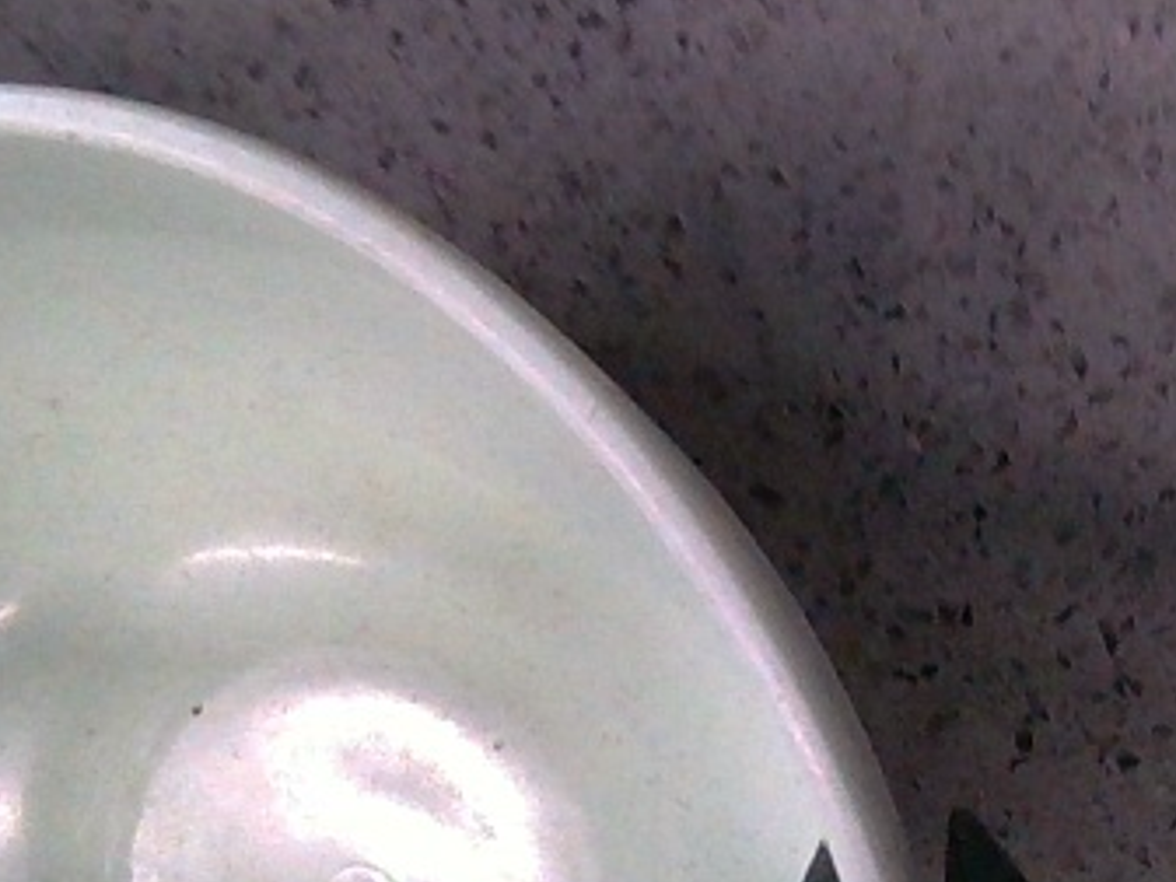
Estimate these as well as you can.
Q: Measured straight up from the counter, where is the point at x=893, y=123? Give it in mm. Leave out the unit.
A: 0
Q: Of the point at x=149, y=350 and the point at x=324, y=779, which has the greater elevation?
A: point at x=149, y=350
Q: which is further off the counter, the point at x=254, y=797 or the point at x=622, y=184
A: point at x=254, y=797
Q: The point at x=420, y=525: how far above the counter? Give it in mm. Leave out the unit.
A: 36
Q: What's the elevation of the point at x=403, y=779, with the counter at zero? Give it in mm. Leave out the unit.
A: 22
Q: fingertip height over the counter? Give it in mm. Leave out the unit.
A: 56
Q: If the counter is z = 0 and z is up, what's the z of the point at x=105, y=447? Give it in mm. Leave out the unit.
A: 40
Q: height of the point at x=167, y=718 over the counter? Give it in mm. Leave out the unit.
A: 22
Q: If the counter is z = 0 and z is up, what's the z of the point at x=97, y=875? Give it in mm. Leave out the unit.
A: 19
